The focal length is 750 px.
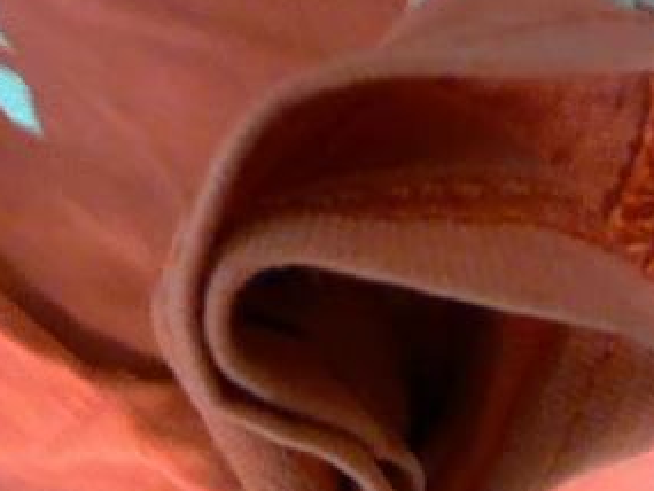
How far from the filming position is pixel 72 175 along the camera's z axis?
125 millimetres

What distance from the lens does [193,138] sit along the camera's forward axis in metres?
0.117

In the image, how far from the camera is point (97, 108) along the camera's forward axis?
0.392 ft

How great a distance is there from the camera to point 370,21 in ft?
0.358

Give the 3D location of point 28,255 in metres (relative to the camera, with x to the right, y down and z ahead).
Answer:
(-0.052, 0.002, 0.131)

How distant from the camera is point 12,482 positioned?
6.15 inches

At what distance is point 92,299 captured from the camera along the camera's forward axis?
0.132 m

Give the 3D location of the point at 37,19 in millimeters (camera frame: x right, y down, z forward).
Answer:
(-44, -34, 116)

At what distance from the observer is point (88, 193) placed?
0.411 ft

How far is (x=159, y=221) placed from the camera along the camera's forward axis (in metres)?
0.124

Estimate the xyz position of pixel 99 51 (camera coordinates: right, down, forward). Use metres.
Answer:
(-0.035, -0.030, 0.116)

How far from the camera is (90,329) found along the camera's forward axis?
0.440 feet
